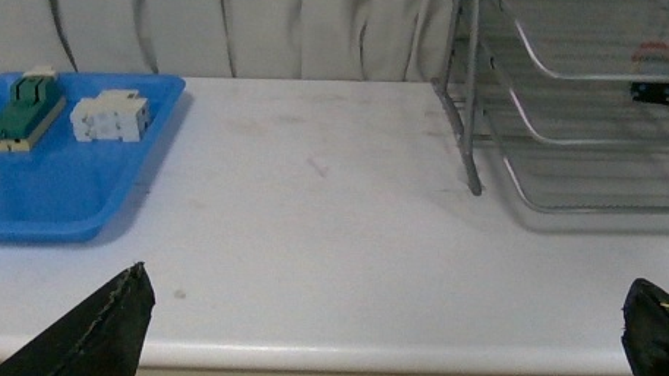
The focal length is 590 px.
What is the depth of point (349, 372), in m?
0.411
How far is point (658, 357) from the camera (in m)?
0.090
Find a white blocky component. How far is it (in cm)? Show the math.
Location: (116, 113)
Endpoints: (70, 115), (150, 115)
Size in pixels = 150 − 70 = 80 px
Physical size ≈ 8.5 cm
Distance from the camera = focal length × physical size / size in pixels = 590 × 8.5 / 80 = 62.7 cm
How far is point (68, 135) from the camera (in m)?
0.671
